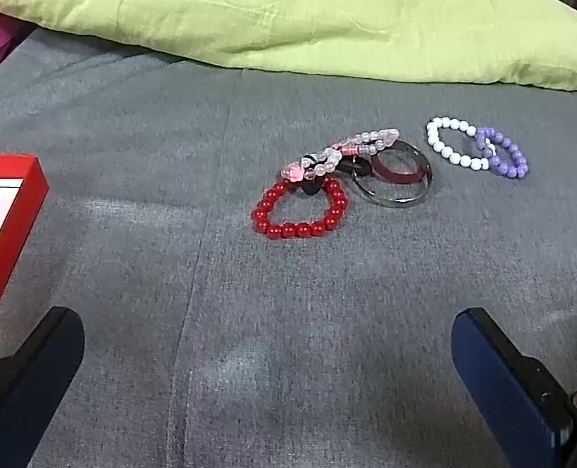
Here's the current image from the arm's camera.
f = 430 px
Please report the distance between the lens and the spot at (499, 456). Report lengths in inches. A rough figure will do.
7 inches

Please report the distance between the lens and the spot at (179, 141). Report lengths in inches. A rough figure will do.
13 inches

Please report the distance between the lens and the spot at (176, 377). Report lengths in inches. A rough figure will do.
8 inches

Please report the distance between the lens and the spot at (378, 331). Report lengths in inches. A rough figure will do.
9 inches

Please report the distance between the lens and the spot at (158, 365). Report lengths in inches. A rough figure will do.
8 inches

